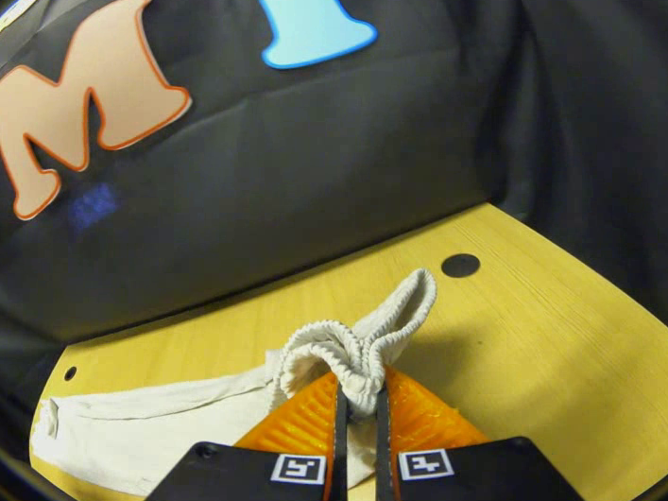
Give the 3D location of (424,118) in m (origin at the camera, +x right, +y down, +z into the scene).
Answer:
(0.128, -0.215, 0.386)

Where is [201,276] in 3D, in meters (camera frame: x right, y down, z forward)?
(-0.214, 0.048, 0.458)

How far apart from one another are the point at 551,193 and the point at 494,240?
24.4cm

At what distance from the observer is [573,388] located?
179 mm

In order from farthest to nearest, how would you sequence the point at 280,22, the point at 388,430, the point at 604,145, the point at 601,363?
the point at 604,145
the point at 280,22
the point at 601,363
the point at 388,430

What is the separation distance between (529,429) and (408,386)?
0.574 feet

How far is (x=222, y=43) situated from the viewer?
29.8cm

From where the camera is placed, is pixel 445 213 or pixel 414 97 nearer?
pixel 414 97

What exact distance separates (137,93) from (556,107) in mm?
707

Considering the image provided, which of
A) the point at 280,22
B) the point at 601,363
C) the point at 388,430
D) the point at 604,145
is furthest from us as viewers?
the point at 604,145

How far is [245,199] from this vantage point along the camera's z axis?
15.91 inches

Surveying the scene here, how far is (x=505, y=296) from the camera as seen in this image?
31.1 cm

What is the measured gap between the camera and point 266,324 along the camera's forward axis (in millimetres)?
423

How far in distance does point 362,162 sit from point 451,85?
7.72 inches

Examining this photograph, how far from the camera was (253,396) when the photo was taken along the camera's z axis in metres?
0.30

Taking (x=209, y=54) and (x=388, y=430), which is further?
(x=209, y=54)

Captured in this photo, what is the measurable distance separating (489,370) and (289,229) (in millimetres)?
333

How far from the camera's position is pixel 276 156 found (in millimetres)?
383

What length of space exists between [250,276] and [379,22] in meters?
0.48

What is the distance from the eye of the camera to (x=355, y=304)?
0.40 meters

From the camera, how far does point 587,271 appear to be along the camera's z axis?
279 mm

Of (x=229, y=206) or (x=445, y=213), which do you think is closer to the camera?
(x=229, y=206)

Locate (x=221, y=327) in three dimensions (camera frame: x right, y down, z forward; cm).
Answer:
(-18.2, 14.0, 45.2)
